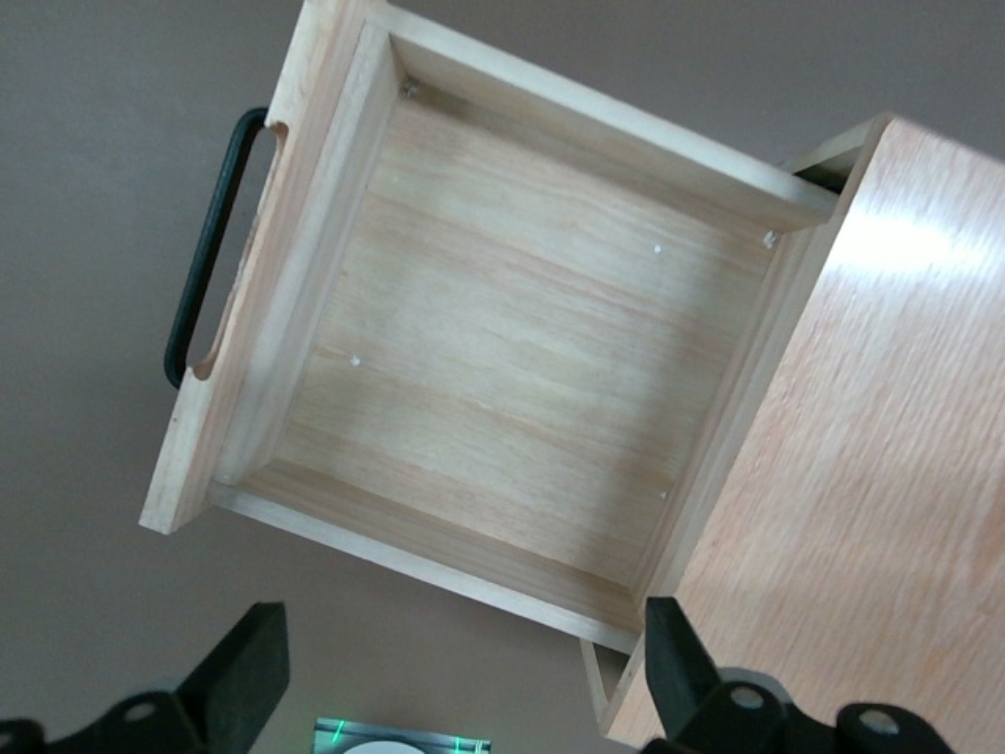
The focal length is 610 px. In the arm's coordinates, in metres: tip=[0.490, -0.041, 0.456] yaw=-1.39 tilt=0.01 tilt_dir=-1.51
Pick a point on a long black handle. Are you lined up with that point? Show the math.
Long black handle: pixel (217, 215)
Going straight down, the gripper lands at: (483, 402)
Offset right in the image ≈ -0.144 m
Offset up in the image ≈ 0.117 m
Image right, in the arm's axes = (cos(yaw), sin(yaw)) = (cos(-1.39), sin(-1.39)) = (0.180, -0.984)
Image up, in the arm's axes = (-sin(yaw), cos(yaw)) = (0.984, 0.180)
Move = offset right × image right + offset up × image up = -0.144 × (0.180, -0.984) + 0.117 × (0.984, 0.180) = (0.089, 0.163) m
Goal = tip + move = (0.490, -0.041) + (0.089, 0.163) = (0.579, 0.122) m
Length of the move = √(0.089² + 0.163²) = 0.186 m
Lined up (within 0.02 m)? 0.186 ≥ 0.02, so no
